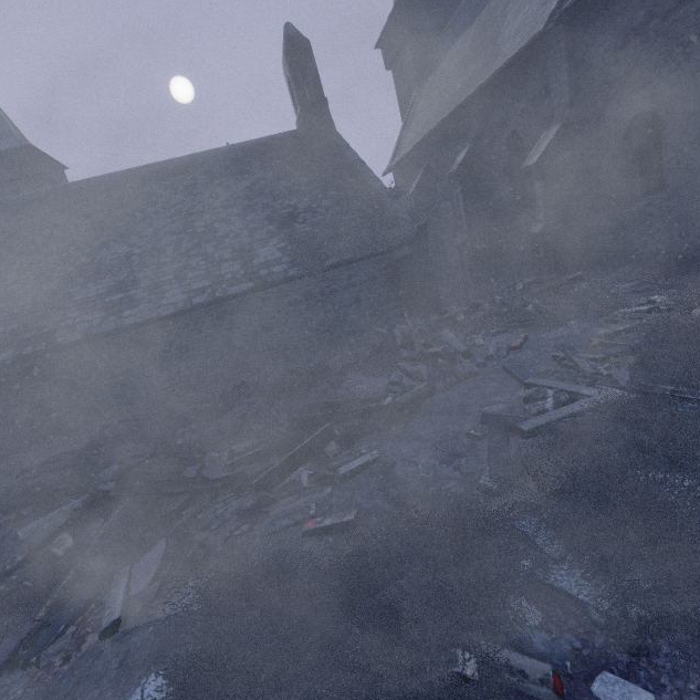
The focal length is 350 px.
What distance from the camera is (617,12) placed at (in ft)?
27.4

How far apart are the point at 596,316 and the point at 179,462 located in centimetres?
902

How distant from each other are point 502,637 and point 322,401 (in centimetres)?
439

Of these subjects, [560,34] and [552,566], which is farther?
[560,34]

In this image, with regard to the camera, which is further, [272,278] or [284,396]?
[272,278]

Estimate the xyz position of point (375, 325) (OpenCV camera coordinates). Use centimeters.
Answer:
(89, -85, 1232)

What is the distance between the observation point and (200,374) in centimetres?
1137

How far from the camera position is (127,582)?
13.2ft

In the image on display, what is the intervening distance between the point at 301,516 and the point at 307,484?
1.50 ft

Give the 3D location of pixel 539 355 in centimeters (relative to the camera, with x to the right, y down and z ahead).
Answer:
(374, 11, 698)

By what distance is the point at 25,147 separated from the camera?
23.0 meters

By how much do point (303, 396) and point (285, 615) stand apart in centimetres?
479

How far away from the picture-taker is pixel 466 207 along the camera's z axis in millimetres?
14195

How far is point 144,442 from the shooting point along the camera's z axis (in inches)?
311

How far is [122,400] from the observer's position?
1101 centimetres

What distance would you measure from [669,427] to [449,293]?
478 inches

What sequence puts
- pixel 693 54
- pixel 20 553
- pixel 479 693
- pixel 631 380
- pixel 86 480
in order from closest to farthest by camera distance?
pixel 479 693 < pixel 20 553 < pixel 631 380 < pixel 86 480 < pixel 693 54

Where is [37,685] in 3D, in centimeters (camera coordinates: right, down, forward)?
(-289, 309, 328)

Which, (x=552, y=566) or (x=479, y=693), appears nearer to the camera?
(x=479, y=693)

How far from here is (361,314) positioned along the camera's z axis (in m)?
12.1

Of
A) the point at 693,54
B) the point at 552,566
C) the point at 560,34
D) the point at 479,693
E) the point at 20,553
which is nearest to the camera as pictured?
the point at 479,693

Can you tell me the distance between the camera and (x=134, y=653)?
3.23m

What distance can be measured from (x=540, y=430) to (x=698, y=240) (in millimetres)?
7744
